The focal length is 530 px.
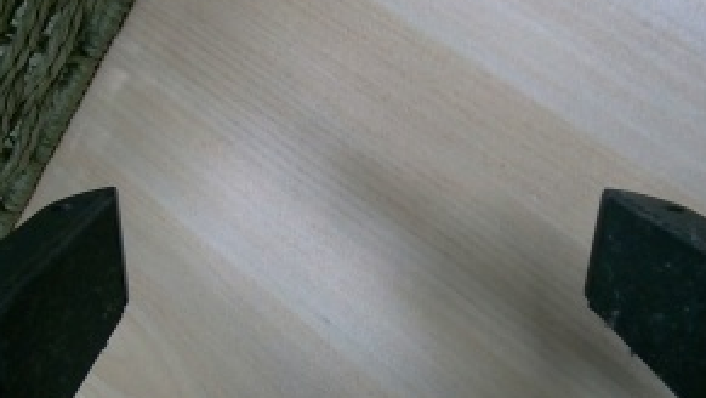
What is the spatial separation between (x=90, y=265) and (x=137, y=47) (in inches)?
3.81

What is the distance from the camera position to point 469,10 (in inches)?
5.14

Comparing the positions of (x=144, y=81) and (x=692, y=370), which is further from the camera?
(x=144, y=81)

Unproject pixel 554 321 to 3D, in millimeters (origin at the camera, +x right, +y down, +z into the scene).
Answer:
(49, 30, 134)

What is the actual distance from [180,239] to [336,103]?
0.063 metres

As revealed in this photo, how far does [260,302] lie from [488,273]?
0.064 metres

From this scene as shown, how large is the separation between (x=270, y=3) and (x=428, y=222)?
0.073 m

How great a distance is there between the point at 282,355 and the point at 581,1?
120 millimetres

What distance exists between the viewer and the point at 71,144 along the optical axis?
163 mm

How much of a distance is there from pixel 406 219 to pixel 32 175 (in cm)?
12.0

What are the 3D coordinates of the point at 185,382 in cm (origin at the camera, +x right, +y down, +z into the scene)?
(-5.2, 5.7, 16.2)

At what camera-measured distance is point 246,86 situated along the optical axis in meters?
0.147

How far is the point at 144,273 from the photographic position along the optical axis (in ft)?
0.529

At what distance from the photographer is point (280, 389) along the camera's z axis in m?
0.154

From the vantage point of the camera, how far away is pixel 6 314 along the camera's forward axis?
5.9cm

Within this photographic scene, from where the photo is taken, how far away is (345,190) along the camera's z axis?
5.63 inches

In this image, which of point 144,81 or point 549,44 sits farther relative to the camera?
point 144,81

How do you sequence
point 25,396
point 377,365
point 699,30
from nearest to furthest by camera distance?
point 25,396 → point 699,30 → point 377,365

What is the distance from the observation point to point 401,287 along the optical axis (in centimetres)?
14.2

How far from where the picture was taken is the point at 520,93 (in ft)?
0.426

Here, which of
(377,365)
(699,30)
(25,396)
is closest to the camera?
(25,396)

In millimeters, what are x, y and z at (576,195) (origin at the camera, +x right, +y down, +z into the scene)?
(53, -1, 130)
